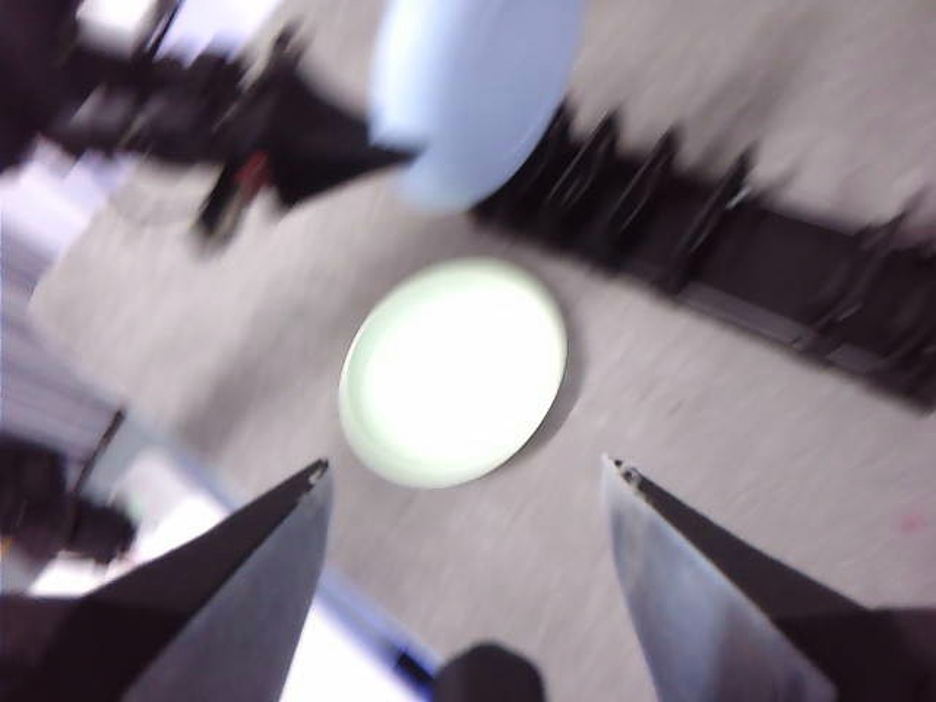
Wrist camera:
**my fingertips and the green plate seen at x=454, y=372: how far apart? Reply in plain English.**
0.442 m.

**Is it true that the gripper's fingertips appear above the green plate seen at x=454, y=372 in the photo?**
No.

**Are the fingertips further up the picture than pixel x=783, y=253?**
No.

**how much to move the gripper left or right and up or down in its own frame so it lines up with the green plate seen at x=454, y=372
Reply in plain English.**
You'd move 0.021 m to the left and 0.155 m down.

